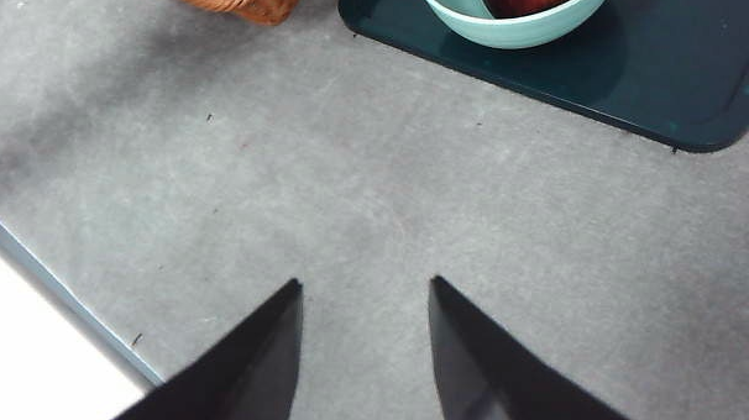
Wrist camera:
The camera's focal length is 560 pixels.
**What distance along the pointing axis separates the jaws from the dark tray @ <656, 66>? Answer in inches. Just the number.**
8.0

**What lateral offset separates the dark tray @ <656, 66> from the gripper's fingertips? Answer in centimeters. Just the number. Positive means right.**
16.2

